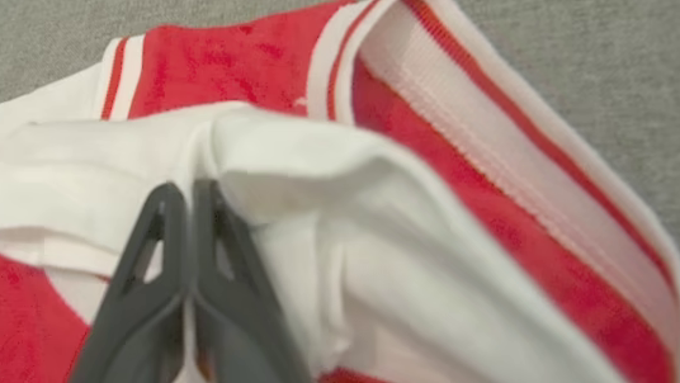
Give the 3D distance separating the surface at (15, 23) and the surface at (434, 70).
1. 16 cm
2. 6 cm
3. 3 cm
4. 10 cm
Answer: 1. 16 cm
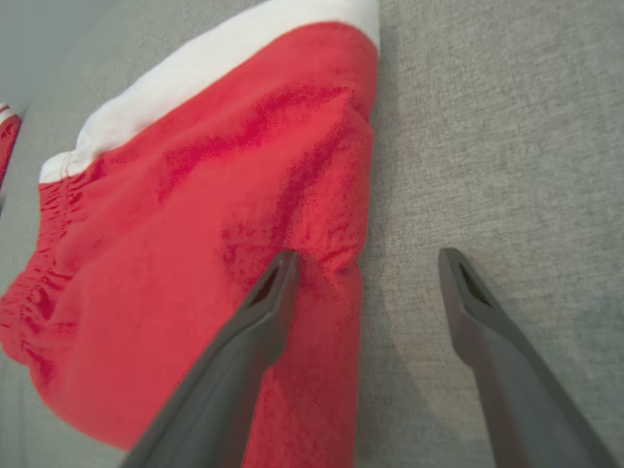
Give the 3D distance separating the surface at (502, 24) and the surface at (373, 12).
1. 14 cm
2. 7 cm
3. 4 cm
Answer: 3. 4 cm
